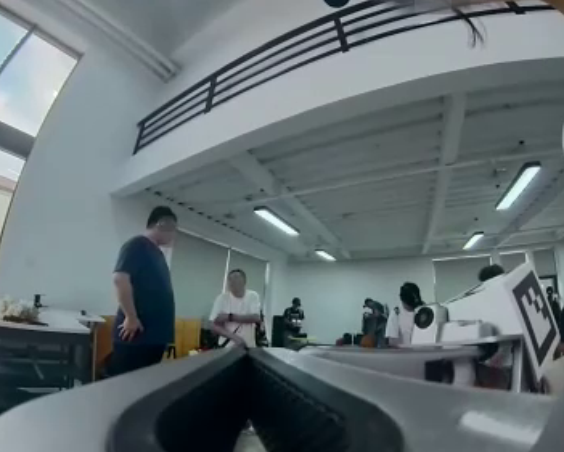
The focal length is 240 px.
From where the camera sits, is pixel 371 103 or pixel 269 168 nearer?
pixel 371 103

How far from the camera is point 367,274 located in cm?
580.5

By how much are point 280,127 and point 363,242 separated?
161.99 inches

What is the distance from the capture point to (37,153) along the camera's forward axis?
1.970 metres

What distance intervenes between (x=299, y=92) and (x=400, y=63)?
72.4 cm

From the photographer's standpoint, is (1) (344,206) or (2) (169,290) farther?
(1) (344,206)

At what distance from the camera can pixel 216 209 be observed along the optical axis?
3922 mm

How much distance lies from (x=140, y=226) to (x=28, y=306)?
2.146 m

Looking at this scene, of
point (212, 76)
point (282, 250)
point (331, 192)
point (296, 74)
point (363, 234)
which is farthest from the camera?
point (282, 250)

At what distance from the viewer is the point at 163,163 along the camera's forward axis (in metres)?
2.299

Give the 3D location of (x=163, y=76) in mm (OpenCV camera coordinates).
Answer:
(-1959, -2605, 3449)

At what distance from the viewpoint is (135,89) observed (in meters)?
3.146

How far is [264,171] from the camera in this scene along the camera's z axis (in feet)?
8.693

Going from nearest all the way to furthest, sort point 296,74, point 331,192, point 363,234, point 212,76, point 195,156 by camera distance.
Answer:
point 296,74
point 195,156
point 212,76
point 331,192
point 363,234

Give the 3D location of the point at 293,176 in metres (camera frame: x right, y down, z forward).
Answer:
(0.140, -0.591, 2.864)

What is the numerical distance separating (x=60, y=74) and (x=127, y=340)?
12.511 ft

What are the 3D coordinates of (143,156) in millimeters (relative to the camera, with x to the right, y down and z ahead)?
(-1669, -864, 2600)

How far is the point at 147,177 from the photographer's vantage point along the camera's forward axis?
2.435 meters

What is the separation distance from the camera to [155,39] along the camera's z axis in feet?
9.980

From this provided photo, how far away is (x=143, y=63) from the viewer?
3.159 metres

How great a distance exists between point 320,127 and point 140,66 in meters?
3.455

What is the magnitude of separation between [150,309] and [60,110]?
9.865ft

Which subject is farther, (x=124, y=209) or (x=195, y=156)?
(x=124, y=209)
